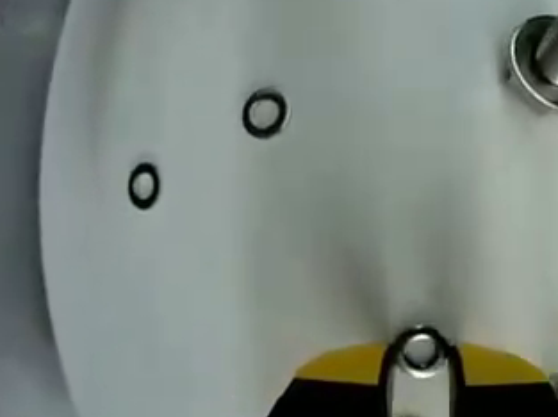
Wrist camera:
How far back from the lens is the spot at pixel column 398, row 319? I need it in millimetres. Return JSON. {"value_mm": 120}
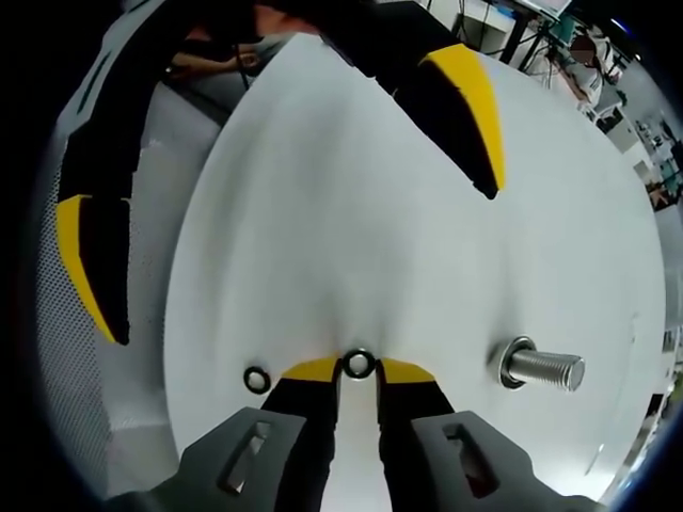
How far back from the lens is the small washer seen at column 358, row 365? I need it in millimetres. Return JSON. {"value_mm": 121}
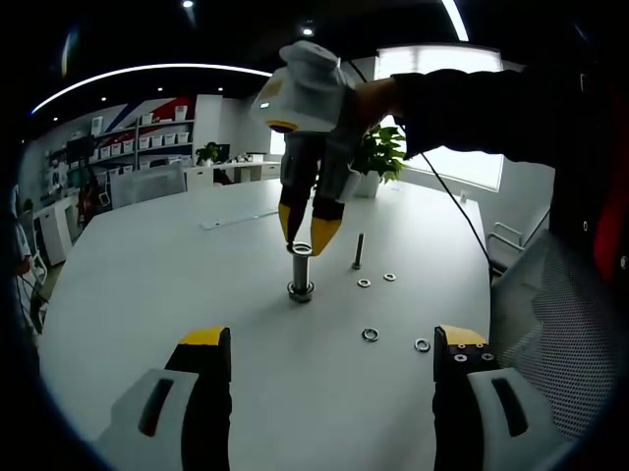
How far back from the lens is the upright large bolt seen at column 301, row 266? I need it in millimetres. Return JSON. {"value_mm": 240}
